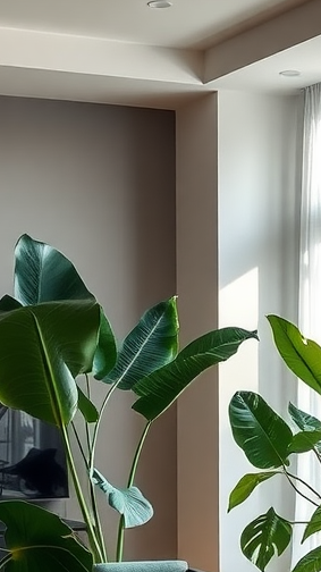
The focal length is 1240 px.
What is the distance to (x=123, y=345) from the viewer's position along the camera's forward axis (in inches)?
241

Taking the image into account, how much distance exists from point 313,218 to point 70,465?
7.76 feet

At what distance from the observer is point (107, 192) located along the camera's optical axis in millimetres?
7851

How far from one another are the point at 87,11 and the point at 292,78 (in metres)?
1.30

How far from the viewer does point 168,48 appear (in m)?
7.20

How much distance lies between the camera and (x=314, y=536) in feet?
23.5

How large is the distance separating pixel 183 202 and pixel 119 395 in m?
1.27

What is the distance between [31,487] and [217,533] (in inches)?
44.3

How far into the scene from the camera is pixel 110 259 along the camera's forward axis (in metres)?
7.83

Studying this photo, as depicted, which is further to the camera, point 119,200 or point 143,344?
point 119,200

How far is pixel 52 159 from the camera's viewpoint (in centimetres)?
772

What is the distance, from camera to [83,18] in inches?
260

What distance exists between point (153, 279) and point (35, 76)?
1582mm

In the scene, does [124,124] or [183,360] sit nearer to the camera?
[183,360]

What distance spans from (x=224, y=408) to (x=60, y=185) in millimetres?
1734

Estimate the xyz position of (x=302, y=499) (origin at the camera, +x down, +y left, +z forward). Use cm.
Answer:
(125, -83, 715)

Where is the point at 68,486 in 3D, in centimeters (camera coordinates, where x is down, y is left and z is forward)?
(119, 55, 731)

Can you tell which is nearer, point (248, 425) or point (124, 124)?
point (248, 425)

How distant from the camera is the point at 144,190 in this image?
313 inches

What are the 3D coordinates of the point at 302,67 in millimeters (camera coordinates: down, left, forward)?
(-1188, -776, 6854)

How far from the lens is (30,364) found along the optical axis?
4130mm
